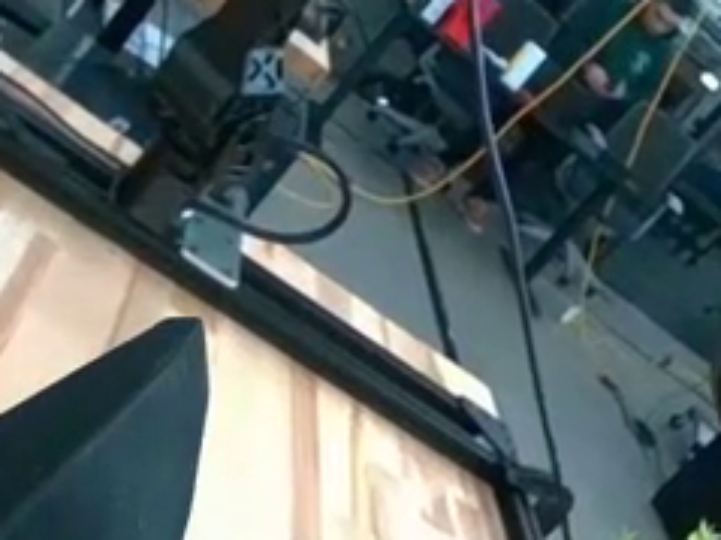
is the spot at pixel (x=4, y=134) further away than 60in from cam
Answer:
no
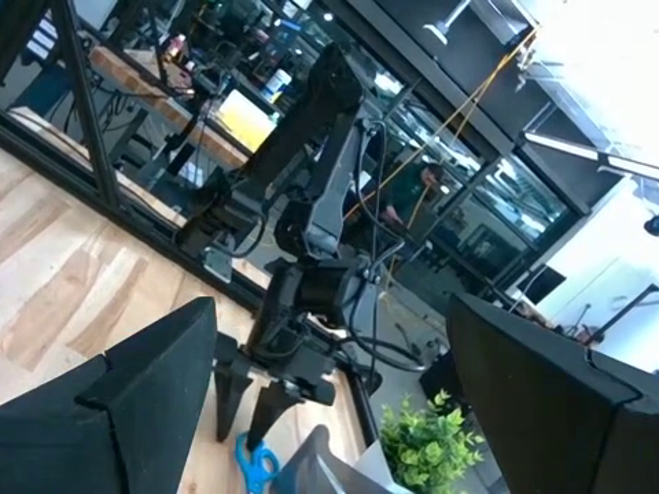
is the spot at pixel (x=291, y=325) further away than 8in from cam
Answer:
yes
